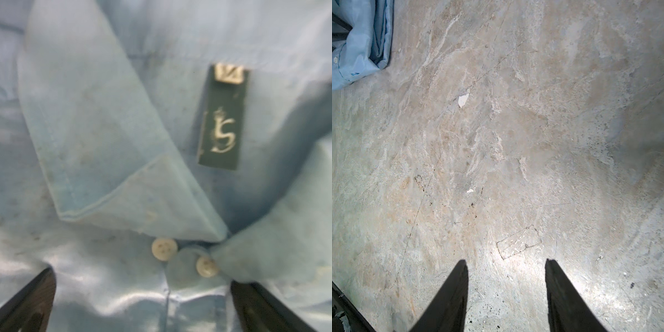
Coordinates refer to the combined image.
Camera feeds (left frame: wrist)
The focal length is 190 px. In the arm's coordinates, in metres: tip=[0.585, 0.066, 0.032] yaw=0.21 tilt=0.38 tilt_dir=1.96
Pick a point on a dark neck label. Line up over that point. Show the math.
Dark neck label: at (222, 120)
Going straight down, the gripper lands at: (140, 277)
Gap right in the image ≈ 0.035 m
Gap up in the image ≈ 0.071 m
Image right, in the arm's axes = (cos(yaw), sin(yaw)) = (cos(0.21), sin(0.21)) = (0.978, 0.208)
Image up, in the arm's axes = (-sin(yaw), cos(yaw)) = (-0.208, 0.978)
Move = gap right · image right + gap up · image up = 0.035 · (0.978, 0.208) + 0.071 · (-0.208, 0.978) = (0.019, 0.077) m
Goal = tip + move = (0.585, 0.066) + (0.019, 0.077) = (0.604, 0.143) m
Distance to move = √(0.019² + 0.077²) = 0.079 m
Lined up before the move (within 0.02 m)? 0.079 ≥ 0.02, so no
